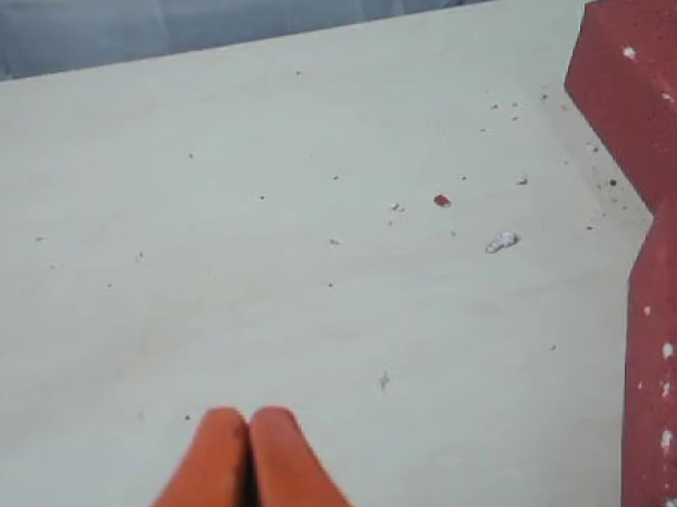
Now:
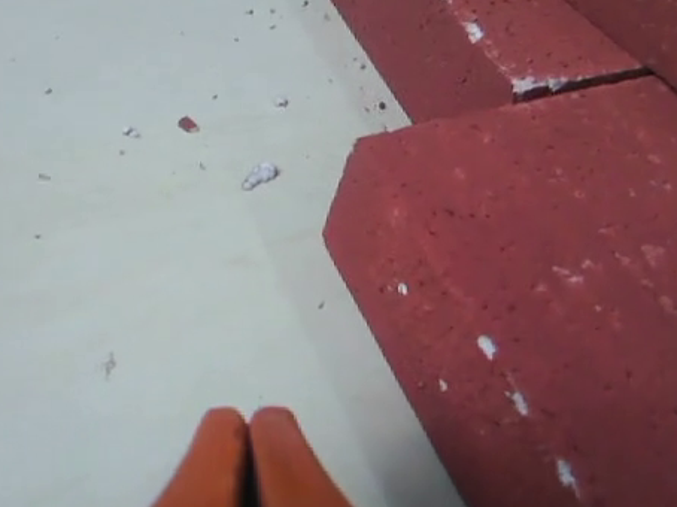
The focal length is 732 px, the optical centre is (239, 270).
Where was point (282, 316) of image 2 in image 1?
[519, 353]
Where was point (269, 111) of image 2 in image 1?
[510, 188]
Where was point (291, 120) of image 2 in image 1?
[530, 195]
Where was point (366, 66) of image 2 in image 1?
[598, 149]
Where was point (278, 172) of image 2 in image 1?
[517, 239]
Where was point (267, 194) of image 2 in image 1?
[508, 257]
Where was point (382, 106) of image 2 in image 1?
[613, 183]
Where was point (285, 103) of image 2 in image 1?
[525, 182]
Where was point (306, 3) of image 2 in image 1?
[545, 97]
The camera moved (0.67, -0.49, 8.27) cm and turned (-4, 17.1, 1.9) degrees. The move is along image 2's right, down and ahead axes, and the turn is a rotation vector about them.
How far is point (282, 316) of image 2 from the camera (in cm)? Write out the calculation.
In image 1: (519, 353)
Lens distortion: small
Corrected for the turn = (519, 353) rotated by (4, -17.1, -1.9) degrees = (289, 292)
Disparity in y = 292 - 316 = -24 px
Pixels from centre = 292 - 270 = 22 px
Depth = (focal length · move down - pixels from centre · move ahead) / disparity = (732 · (-0.49) - 22 · 8.27) / (-24) = (-358.68 - 181.94) / (-24) = -540.62 / (-24) = 22.5 cm
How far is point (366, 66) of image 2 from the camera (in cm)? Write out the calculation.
In image 1: (598, 149)
Lens distortion: small
Corrected for the turn = (598, 149) rotated by (4, -17.1, -1.9) degrees = (354, 102)
Disparity in y = 102 - 66 = 36 px
Pixels from centre = 102 - 270 = -168 px
Depth = (focal length · move down - pixels from centre · move ahead) / disparity = (732 · (-0.49) - (-168) · 8.27) / 36 = (-358.68 - (-1389.36)) / 36 = 1030.68 / 36 = 28.6 cm
